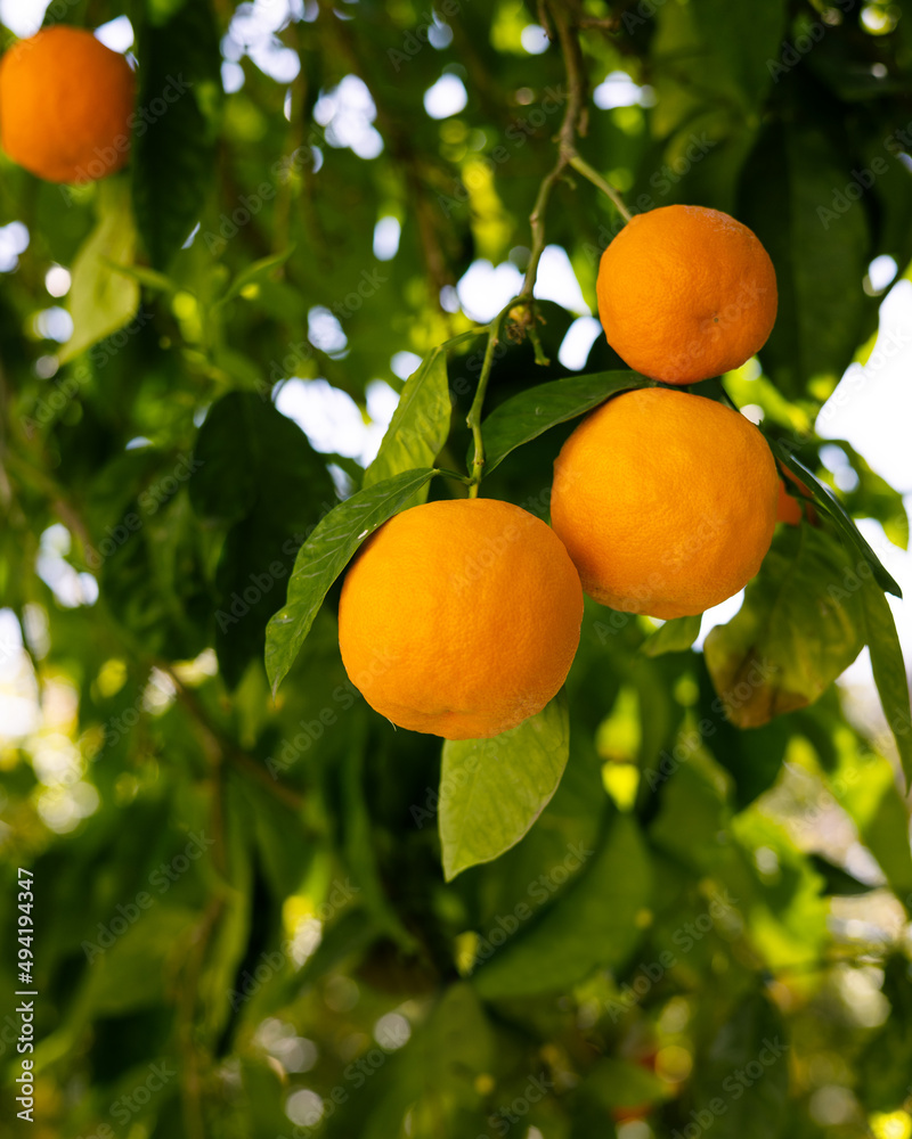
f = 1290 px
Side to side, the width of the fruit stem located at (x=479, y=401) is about 0.3 cm.
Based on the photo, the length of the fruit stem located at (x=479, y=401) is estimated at 5.9 cm.
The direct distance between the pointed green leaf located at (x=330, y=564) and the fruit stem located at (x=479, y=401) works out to 6.9 cm.
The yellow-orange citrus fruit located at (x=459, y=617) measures 6.9 cm across.
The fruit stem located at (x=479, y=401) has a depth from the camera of 38.6 cm.
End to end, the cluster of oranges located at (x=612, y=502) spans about 16.9 cm.
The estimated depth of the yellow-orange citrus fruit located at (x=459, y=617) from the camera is 35.6 cm.
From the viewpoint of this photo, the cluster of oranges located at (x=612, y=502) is 36.9 cm away.
